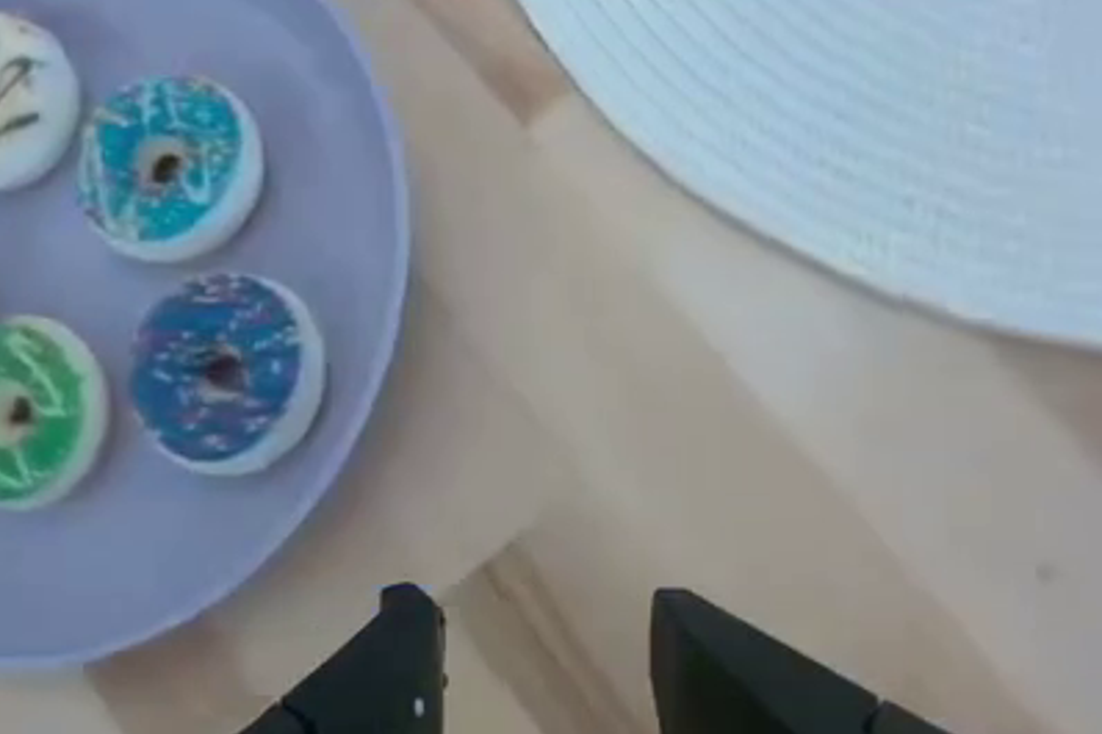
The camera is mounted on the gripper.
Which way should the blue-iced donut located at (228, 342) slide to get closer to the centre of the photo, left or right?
Right.

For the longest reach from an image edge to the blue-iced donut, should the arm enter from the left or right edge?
Right.

